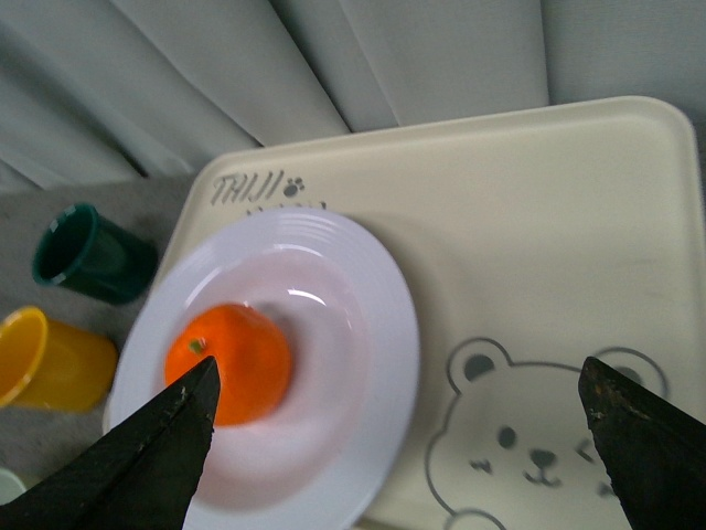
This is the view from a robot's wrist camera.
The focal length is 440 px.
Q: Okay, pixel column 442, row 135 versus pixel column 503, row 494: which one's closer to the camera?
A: Pixel column 503, row 494
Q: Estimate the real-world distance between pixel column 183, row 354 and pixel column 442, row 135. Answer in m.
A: Approximately 0.230 m
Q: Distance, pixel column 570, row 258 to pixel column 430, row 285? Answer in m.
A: Approximately 0.082 m
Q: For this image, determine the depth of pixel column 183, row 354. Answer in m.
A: Approximately 0.260 m
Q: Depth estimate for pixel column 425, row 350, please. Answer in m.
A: Approximately 0.263 m
